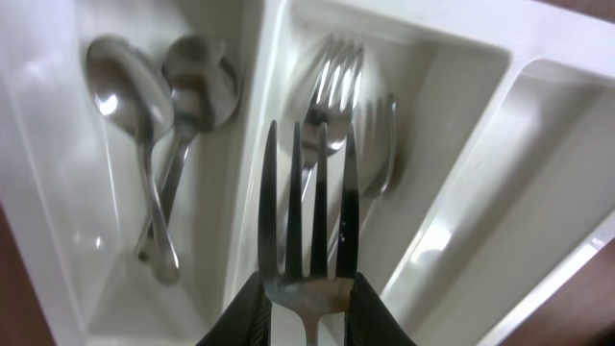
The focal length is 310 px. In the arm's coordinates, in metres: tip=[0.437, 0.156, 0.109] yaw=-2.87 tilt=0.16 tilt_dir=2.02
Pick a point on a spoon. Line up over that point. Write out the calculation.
Spoon: at (129, 89)
Spot straight below the gripper: (304, 286)
Gap right in the image ≈ -0.086 m
Gap up in the image ≈ 0.030 m
Image right, in the arm's axes = (cos(yaw), sin(yaw)) = (cos(-2.87), sin(-2.87)) = (-0.963, -0.268)
Image up, in the arm's axes = (-sin(yaw), cos(yaw)) = (0.268, -0.963)
Move = gap right × image right + gap up × image up = -0.086 × (-0.963, -0.268) + 0.030 × (0.268, -0.963) = (0.091, -0.006) m
New position = tip + move = (0.437, 0.156) + (0.091, -0.006) = (0.528, 0.150) m
Length of the move = √(0.091² + (-0.006)²) = 0.091 m
Lined up to begin with (within 0.02 m)? 0.091 ≥ 0.02, so no
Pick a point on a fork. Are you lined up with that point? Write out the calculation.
Fork: at (314, 294)
Spot straight below the gripper: (304, 286)
Gap right in the image ≈ 0.003 m
Gap up in the image ≈ 0.001 m
Image right, in the arm's axes = (cos(yaw), sin(yaw)) = (cos(-2.87), sin(-2.87)) = (-0.963, -0.268)
Image up, in the arm's axes = (-sin(yaw), cos(yaw)) = (0.268, -0.963)
Move = gap right × image right + gap up × image up = 0.003 × (-0.963, -0.268) + 0.001 × (0.268, -0.963) = (-0.003, -0.002) m
New position = tip + move = (0.437, 0.156) + (-0.003, -0.002) = (0.434, 0.154) m
Length of the move = √((-0.003)² + (-0.002)²) = 0.004 m
Lined up (within 0.02 m)? 0.004 < 0.02, so yes
